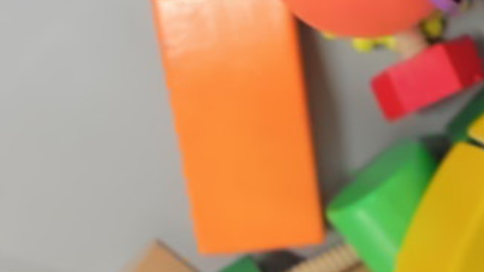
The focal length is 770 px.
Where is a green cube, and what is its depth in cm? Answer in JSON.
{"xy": [379, 204], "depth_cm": 24.2}
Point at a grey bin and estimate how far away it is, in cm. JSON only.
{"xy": [31, 93], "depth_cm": 27.4}
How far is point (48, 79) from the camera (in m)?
0.273
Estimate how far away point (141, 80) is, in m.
0.273
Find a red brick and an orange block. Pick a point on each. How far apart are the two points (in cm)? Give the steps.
Red brick: pixel (429, 80), depth ≈ 23.6 cm
Orange block: pixel (239, 114), depth ≈ 25.4 cm
Difference in the image plane ≈ 6.1 cm
Depth difference = 25.4 − 23.6 = 1.8 cm
Distance = √(difference in the image plane² + depth difference²) = √(6.1² + 1.8²) = 6.4 cm
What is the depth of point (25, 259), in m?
0.292
